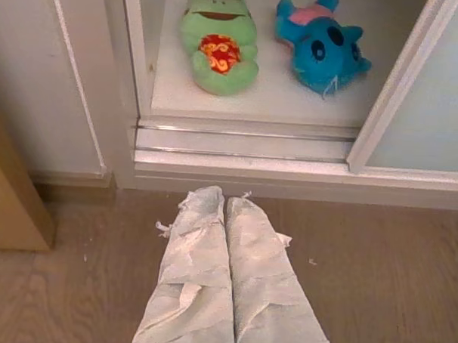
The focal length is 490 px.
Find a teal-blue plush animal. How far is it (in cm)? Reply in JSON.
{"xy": [328, 63], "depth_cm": 73.6}
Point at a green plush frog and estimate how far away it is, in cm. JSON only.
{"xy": [218, 29], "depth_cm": 76.8}
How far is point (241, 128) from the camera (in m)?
0.785
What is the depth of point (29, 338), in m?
0.711
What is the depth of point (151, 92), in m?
0.786
